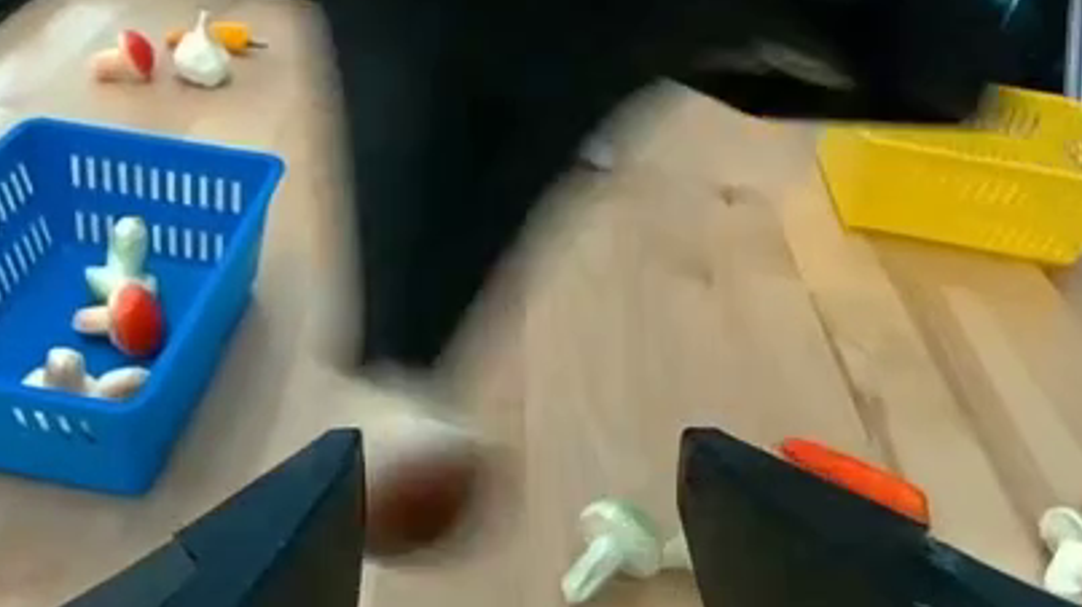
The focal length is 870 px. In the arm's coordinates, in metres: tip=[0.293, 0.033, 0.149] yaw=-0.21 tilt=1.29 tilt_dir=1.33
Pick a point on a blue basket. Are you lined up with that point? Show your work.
Blue basket: pixel (22, 310)
Spot straight below the gripper: below the picture
Offset right in the picture ≈ -0.168 m
Offset up in the picture ≈ 0.210 m
Picture right, in the arm's axes = (cos(yaw), sin(yaw)) = (cos(-0.21), sin(-0.21)) = (0.978, -0.208)
Picture up, in the arm's axes = (-sin(yaw), cos(yaw)) = (0.208, 0.978)
Move = offset right × picture right + offset up × picture up = -0.168 × (0.978, -0.208) + 0.210 × (0.208, 0.978) = (-0.121, 0.240) m
Goal = tip + move = (0.293, 0.033) + (-0.121, 0.240) = (0.172, 0.273) m
Length of the move = √((-0.121)² + 0.240²) = 0.269 m
Lined up (within 0.02 m)? 0.269 ≥ 0.02, so no
